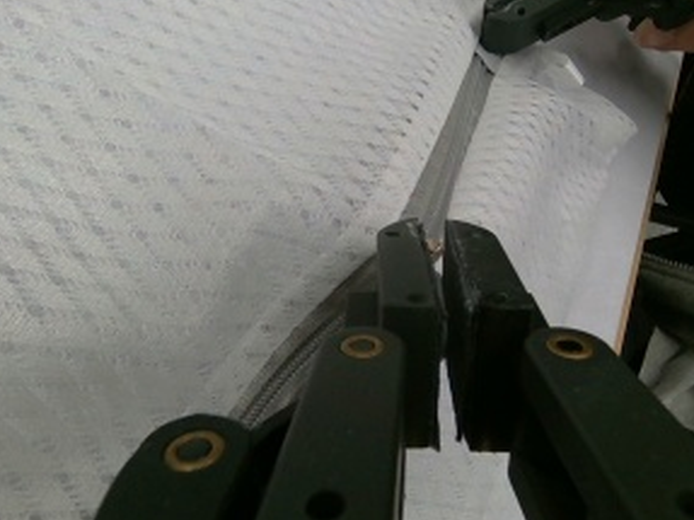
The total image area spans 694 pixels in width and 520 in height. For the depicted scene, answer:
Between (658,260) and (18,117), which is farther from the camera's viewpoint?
(658,260)

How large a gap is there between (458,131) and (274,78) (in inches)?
2.71

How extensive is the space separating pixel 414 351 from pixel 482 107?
0.137 m

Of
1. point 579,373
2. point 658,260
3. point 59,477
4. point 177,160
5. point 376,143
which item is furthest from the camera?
point 658,260

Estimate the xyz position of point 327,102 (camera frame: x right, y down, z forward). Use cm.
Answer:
(-0.5, -4.6, 15.3)

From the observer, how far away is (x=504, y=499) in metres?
0.157

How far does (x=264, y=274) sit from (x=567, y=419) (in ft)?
0.281

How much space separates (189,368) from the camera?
116 mm

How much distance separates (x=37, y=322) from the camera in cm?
10.3

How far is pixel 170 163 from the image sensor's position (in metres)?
0.123

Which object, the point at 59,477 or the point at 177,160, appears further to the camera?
the point at 177,160

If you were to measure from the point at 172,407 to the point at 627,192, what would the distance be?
0.730ft

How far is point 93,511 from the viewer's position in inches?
3.98

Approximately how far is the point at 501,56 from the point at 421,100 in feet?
0.169

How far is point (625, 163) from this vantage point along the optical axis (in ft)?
0.805

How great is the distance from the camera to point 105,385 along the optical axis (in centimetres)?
10.6

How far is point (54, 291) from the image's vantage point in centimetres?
10.5

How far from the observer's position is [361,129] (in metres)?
0.157

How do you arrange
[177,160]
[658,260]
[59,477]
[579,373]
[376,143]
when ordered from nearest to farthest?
[579,373], [59,477], [177,160], [376,143], [658,260]

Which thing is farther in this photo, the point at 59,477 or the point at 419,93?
the point at 419,93

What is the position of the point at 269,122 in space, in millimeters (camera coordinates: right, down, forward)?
(-20, -37, 141)

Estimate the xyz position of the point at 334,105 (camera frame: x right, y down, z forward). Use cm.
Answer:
(-0.3, -4.5, 15.4)

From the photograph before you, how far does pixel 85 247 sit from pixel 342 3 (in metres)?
0.108
